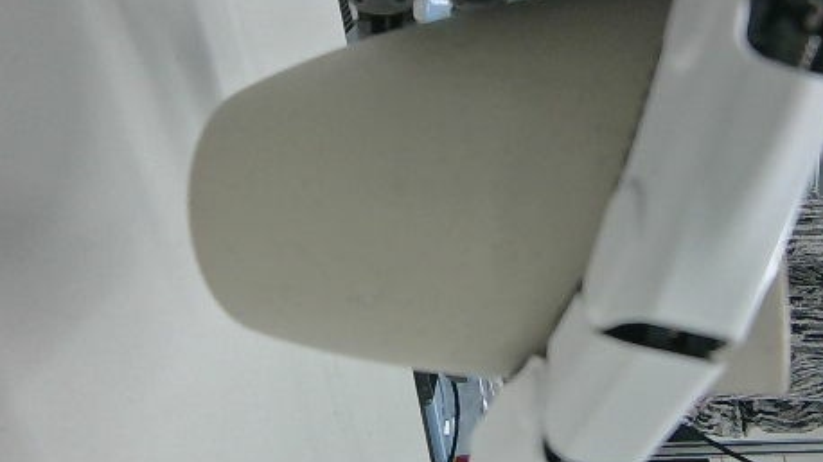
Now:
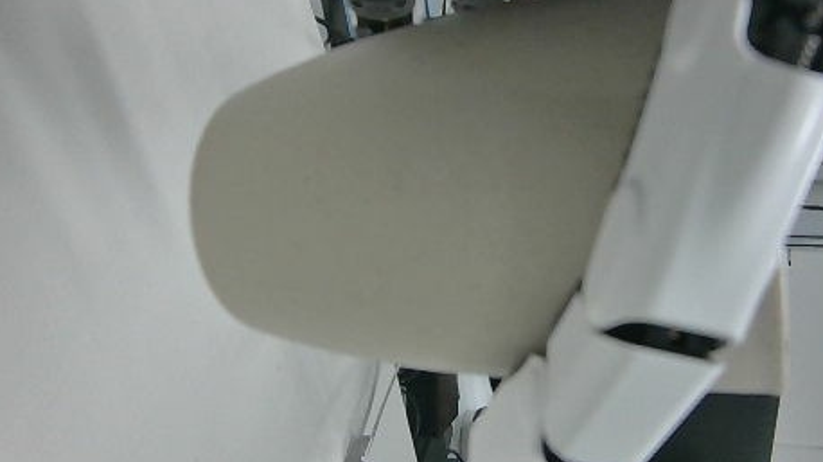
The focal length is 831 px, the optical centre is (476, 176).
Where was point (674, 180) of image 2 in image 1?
moved
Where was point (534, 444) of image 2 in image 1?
moved
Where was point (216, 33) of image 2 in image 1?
out of view
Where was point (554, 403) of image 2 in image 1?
moved
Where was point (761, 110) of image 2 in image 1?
moved
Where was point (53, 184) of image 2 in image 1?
out of view
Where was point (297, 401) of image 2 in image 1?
out of view
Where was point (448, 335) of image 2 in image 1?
moved
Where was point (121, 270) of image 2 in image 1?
out of view
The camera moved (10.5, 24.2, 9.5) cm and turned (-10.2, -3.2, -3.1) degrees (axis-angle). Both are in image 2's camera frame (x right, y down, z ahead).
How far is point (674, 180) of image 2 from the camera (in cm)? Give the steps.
Same point in image 1: it moved, so can't triangulate
Depth by eye ≈ 10.0 cm
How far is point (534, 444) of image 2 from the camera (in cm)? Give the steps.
Same point in image 1: it moved, so can't triangulate
Depth by eye ≈ 13.2 cm
